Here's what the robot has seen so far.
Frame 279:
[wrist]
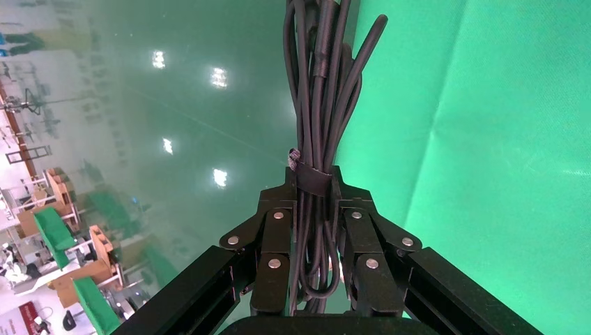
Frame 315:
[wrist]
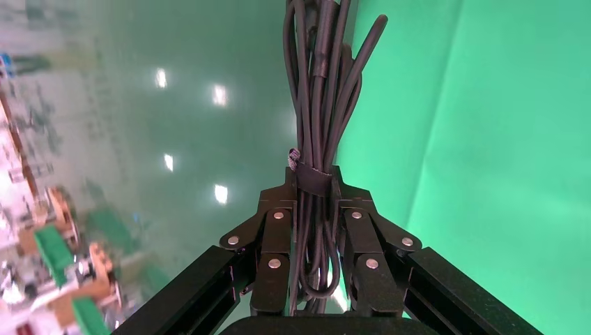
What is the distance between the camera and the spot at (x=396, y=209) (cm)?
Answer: 38.7
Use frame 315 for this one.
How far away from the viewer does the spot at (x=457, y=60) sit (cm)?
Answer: 29.4
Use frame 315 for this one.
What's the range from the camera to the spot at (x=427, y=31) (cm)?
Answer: 30.2
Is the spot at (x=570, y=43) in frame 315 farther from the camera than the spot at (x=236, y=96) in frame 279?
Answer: no
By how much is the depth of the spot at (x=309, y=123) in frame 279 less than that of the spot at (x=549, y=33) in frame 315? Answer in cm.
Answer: 10.5
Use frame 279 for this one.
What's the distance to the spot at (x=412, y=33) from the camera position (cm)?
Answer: 31.3
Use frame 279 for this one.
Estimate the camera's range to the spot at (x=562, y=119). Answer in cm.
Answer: 26.4
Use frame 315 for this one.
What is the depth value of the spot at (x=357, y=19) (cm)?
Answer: 34.1
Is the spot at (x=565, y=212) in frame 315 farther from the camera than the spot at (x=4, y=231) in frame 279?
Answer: no
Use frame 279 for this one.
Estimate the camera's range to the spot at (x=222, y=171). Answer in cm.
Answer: 61.9
